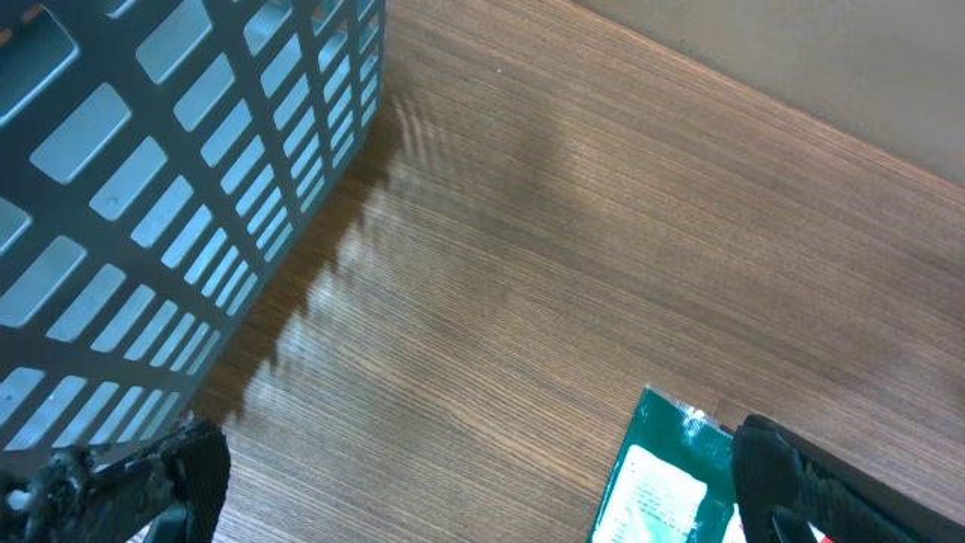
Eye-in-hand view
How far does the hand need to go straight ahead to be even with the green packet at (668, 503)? 5.4 in
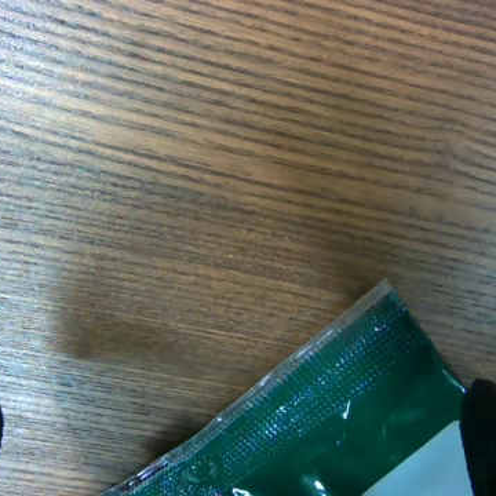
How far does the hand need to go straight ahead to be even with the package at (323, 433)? 0.6 in
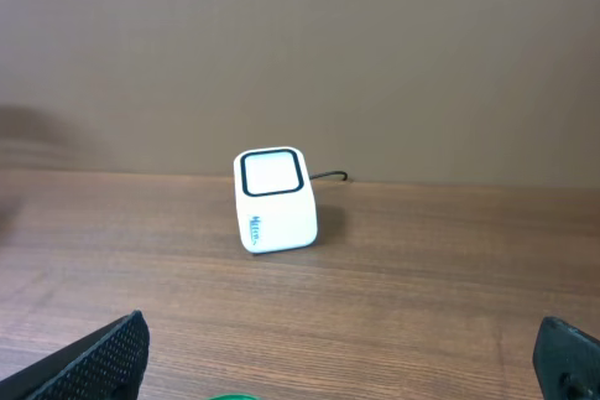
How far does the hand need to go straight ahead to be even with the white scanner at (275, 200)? 13.6 in
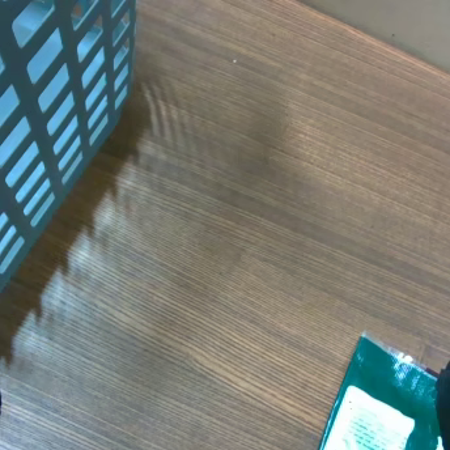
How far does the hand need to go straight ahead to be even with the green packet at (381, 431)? 5.5 in
